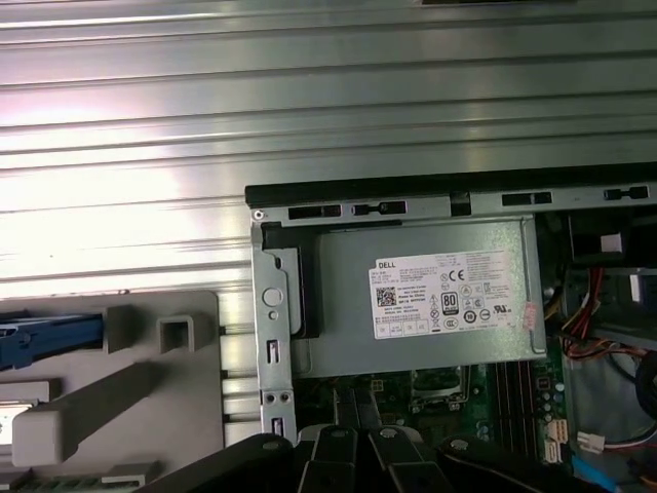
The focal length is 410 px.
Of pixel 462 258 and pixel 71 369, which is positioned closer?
pixel 462 258

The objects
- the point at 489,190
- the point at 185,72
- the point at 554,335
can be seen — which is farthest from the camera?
the point at 185,72

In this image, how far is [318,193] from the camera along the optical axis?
0.208 meters

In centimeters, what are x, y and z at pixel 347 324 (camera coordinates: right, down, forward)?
(1.0, 3.8, 21.5)

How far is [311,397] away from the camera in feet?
1.136

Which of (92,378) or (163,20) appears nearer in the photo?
(92,378)

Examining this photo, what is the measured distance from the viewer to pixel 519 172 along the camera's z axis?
0.212 m

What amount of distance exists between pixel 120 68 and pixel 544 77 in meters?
0.407

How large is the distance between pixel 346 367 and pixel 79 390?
7.29 inches

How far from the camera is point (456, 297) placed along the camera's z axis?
21.8 cm

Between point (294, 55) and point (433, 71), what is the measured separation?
0.442 feet

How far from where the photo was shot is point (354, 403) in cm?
14.4

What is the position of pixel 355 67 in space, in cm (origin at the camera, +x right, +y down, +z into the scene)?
(2.6, -17.7, 38.7)

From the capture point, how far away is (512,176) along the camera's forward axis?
211 mm

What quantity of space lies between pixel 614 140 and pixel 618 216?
0.221 metres

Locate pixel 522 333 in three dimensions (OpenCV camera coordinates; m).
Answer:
(0.104, 0.044, 0.218)

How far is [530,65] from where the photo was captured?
0.391m

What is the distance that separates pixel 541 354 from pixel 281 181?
25.7 centimetres

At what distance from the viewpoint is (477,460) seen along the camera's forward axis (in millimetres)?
98

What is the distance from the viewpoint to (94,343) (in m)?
0.318

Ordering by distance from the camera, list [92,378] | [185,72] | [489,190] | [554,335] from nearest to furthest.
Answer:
[489,190] < [554,335] < [92,378] < [185,72]

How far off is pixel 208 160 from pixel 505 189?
0.882 feet

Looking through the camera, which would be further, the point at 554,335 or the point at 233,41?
the point at 233,41
